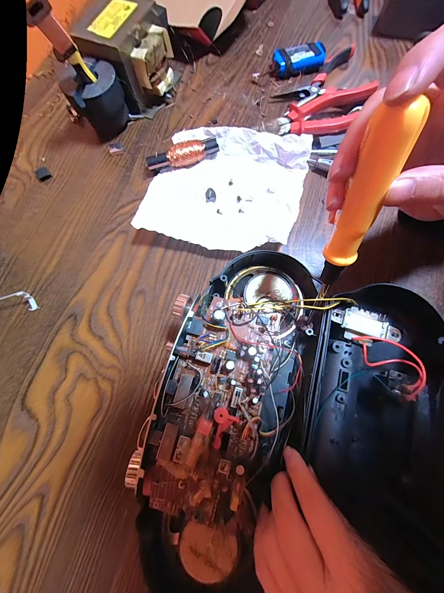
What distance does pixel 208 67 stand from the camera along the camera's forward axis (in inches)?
14.46

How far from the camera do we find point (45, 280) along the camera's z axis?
0.279 metres

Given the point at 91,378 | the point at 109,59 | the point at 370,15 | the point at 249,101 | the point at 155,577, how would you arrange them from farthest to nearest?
the point at 370,15
the point at 249,101
the point at 109,59
the point at 91,378
the point at 155,577

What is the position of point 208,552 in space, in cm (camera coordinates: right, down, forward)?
(-0.9, 17.4, 16.5)

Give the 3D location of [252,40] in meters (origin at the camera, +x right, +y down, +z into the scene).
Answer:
(0.047, -0.403, 0.381)

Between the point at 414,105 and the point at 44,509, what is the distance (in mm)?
366

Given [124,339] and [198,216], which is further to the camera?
[198,216]

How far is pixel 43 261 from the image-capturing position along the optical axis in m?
0.285

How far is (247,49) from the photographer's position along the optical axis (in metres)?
0.377

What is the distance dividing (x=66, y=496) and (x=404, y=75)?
35.1cm

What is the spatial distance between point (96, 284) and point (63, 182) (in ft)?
0.510

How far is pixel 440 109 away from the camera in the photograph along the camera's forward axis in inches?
4.56

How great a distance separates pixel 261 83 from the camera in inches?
13.85

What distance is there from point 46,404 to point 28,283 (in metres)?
0.136

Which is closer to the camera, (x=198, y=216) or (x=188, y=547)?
(x=188, y=547)

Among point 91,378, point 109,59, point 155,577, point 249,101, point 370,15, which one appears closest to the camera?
point 155,577

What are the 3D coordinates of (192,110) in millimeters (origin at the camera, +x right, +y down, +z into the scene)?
(-42, -262, 343)

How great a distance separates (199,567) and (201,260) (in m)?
0.254

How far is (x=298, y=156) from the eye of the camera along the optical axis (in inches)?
11.46

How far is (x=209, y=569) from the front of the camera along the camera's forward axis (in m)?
0.163

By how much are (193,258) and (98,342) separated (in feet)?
0.453

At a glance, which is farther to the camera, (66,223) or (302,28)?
(302,28)

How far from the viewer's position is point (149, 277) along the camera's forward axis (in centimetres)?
27.7
